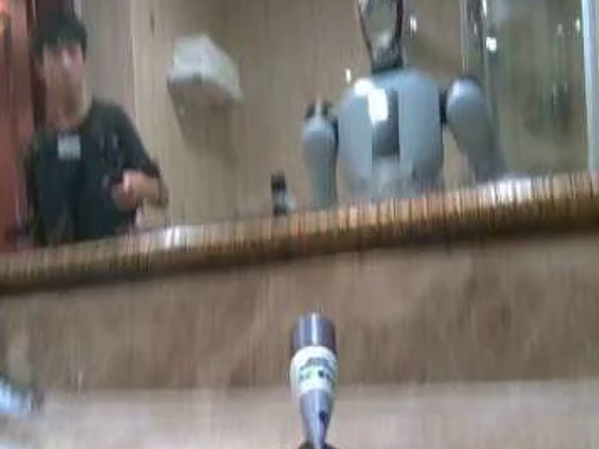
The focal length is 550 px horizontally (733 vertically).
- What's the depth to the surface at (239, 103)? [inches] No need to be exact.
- approx. 125 inches
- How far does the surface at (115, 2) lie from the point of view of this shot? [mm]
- approx. 2576 millimeters
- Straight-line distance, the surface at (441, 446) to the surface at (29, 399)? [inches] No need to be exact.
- approx. 25 inches
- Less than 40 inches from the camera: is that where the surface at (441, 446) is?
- yes
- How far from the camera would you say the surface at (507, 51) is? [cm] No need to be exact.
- approx. 238 centimeters
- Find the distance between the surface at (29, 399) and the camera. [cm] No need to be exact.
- approx. 80 centimeters
